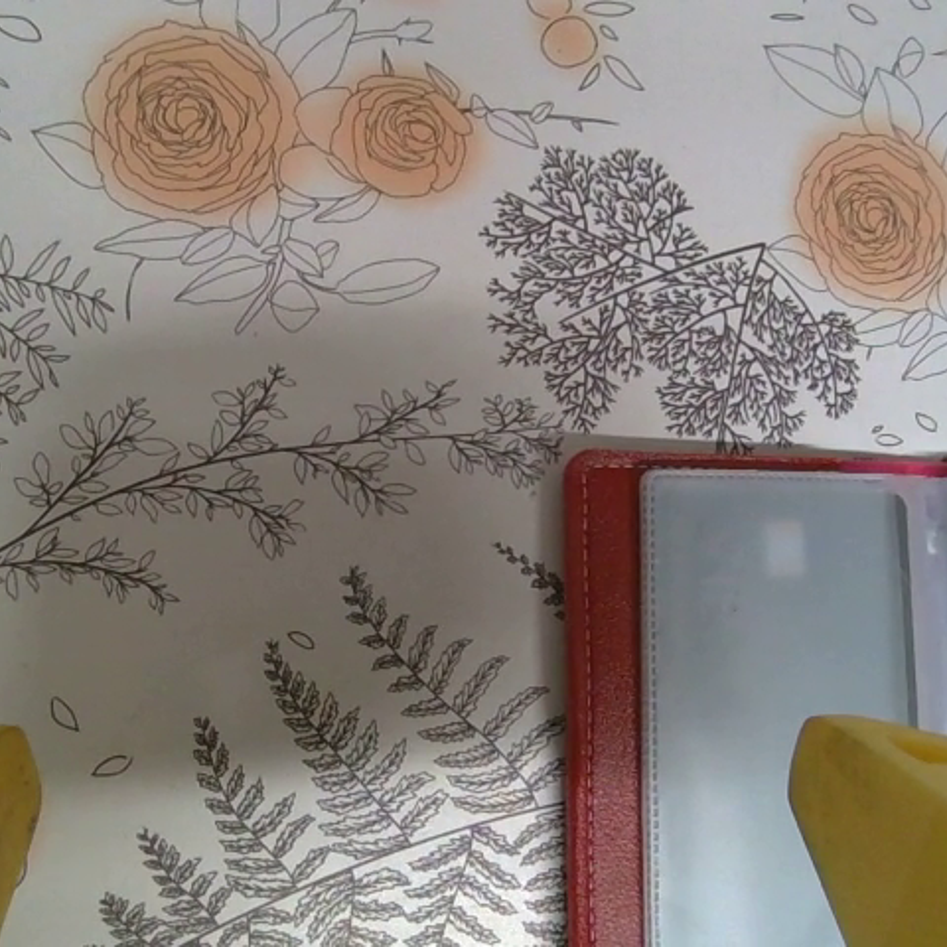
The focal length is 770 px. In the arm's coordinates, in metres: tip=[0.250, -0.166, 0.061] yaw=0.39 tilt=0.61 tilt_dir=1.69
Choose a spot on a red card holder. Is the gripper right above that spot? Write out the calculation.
Red card holder: at (602, 478)
Where the gripper would land: (366, 696)
Gap right in the image ≈ 0.046 m
Gap up in the image ≈ 0.040 m
Image right, in the arm's axes = (cos(yaw), sin(yaw)) = (cos(0.39), sin(0.39)) = (0.925, 0.380)
Image up, in the arm's axes = (-sin(yaw), cos(yaw)) = (-0.380, 0.925)
Move = gap right · image right + gap up · image up = 0.046 · (0.925, 0.380) + 0.040 · (-0.380, 0.925) = (0.027, 0.054) m
Goal = tip + move = (0.250, -0.166) + (0.027, 0.054) = (0.277, -0.112) m
Distance to move = √(0.027² + 0.054²) = 0.060 m
Lined up (within 0.02 m)? 0.060 ≥ 0.02, so no
